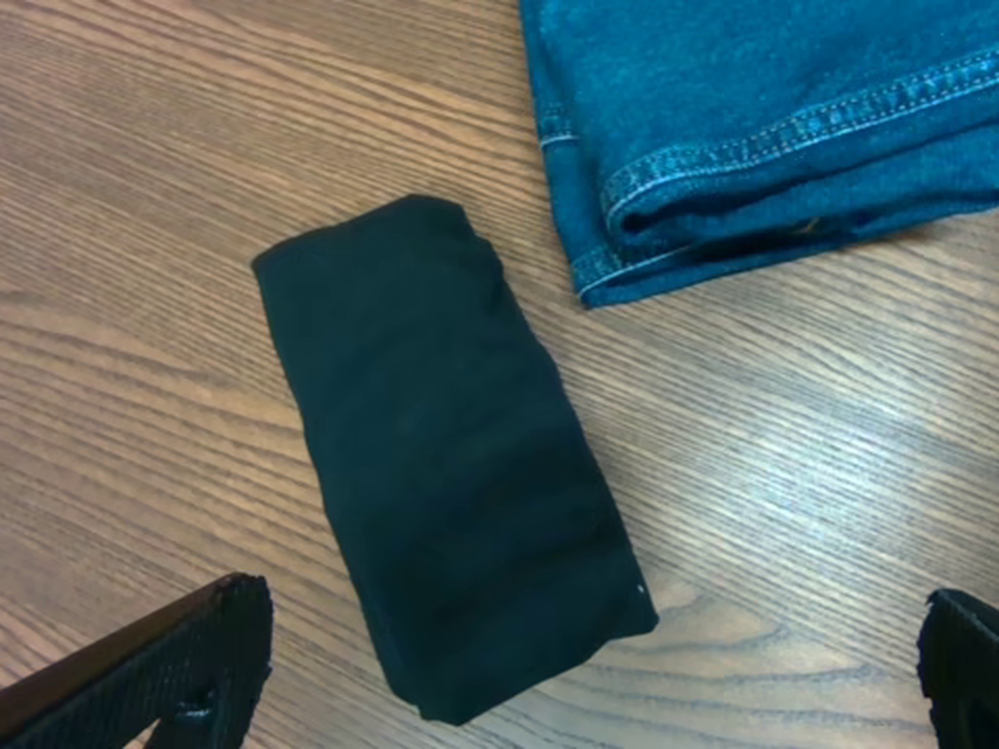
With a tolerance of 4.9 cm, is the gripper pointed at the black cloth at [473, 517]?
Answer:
No
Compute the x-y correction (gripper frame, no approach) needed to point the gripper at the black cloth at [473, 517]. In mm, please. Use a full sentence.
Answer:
In the tool frame, pointing the fingers straight at the black cloth at [473, 517] calls for a shift of 42 mm left and 78 mm down.
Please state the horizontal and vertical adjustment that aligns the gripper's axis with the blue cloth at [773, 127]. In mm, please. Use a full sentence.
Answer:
To line the gripper up with the blue cloth at [773, 127] in its own frame, it should move 58 mm right and 48 mm up.
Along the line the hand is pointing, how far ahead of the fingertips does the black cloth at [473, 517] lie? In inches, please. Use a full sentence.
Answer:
The axial distance from the jaws to the black cloth at [473, 517] is 4.8 in.
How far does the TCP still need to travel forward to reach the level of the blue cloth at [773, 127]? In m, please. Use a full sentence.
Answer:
The fingertips would draw even with the blue cloth at [773, 127] after a forward move of 0.159 m.
